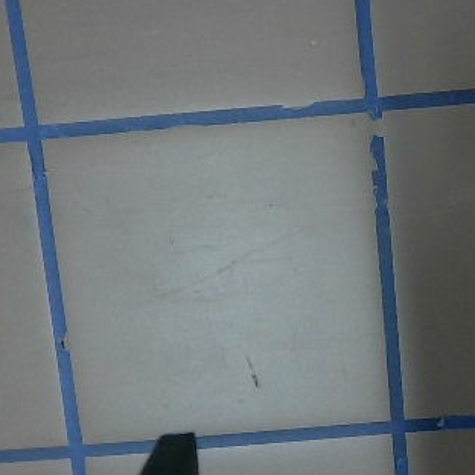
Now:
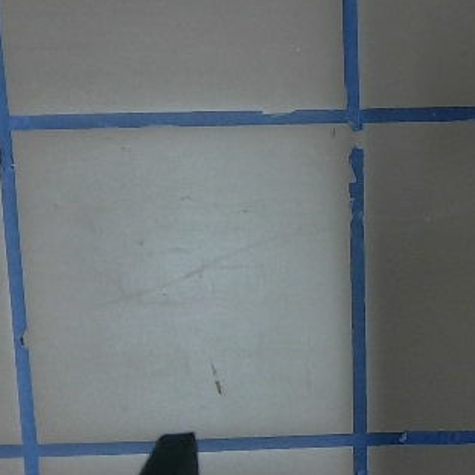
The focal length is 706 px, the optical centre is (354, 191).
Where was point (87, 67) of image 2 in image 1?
[110, 73]
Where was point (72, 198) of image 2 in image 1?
[103, 202]
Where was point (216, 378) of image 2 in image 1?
[253, 372]
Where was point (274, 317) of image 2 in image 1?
[306, 308]
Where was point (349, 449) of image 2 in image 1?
[387, 437]
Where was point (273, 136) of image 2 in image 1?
[294, 129]
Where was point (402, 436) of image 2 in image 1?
[440, 421]
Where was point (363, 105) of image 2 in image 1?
[381, 94]
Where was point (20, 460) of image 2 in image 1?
[67, 461]
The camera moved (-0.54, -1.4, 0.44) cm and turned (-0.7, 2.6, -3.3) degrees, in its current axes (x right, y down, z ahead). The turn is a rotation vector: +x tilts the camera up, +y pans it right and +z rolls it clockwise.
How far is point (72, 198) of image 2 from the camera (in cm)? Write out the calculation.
Match in image 1: (103, 202)
Lens distortion: small
Corrected for the turn = (103, 202) rotated by (0.7, -2.6, 3.3) degrees = (66, 178)
Shift in y = 178 - 198 = -20 px
Pixels from centre = 178 - 191 = -13 px
Depth = (focal length * move down - pixels from centre * move ahead) / shift = (706 * (-1.4) - (-13) * 0.44) / (-20) = (-988.4 - (-5.72)) / (-20) = -982.68 / (-20) = 49.1 cm
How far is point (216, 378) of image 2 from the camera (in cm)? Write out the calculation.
Match in image 1: (253, 372)
Lens distortion: small
Corrected for the turn = (253, 372) rotated by (0.7, -2.6, 3.3) degrees = (210, 357)
Shift in y = 357 - 378 = -21 px
Pixels from centre = 357 - 191 = 166 px
Depth = (focal length * move down - pixels from centre * move ahead) / shift = (706 * (-1.4) - 166 * 0.44) / (-21) = (-988.4 - 73.04) / (-21) = -1061.44 / (-21) = 50.5 cm
